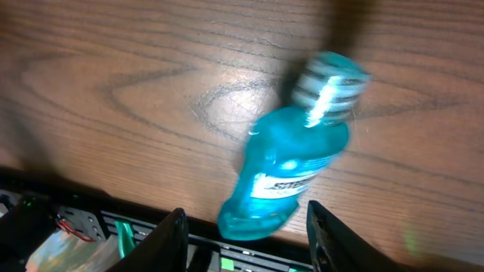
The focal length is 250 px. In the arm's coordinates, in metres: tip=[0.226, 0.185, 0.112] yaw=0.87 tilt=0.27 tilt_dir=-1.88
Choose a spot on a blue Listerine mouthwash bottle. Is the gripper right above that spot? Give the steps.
Blue Listerine mouthwash bottle: at (299, 137)
Spot straight below the gripper: (279, 101)
Offset right in the image ≈ 0.019 m
Offset up in the image ≈ 0.001 m
Image right, in the arm's axes = (cos(yaw), sin(yaw)) = (cos(0.87), sin(0.87)) = (0.645, 0.764)
Image up, in the arm's axes = (-sin(yaw), cos(yaw)) = (-0.764, 0.645)
Move = offset right × image right + offset up × image up = 0.019 × (0.645, 0.764) + 0.001 × (-0.764, 0.645) = (0.011, 0.015) m
Goal = tip + move = (0.226, 0.185) + (0.011, 0.015) = (0.237, 0.200) m
Distance to move = √(0.011² + 0.015²) = 0.019 m
Lined up (within 0.02 m)? 0.019 < 0.02, so yes
